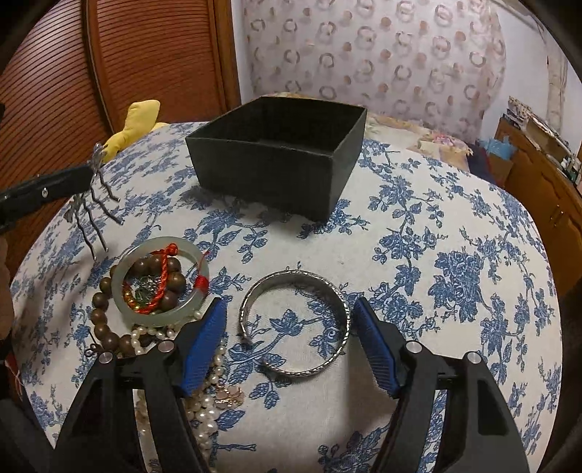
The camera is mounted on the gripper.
- How far apart, point to point, are the point at 375,272 and the point at 234,75? In centimeters, please.
- 222.1 cm
- Between the point at 234,75 and the point at 198,165, which is at greater depth?
- the point at 234,75
- I'd like the distance from the camera to the point at 143,295. In centimeters, please.
- 12.2 cm
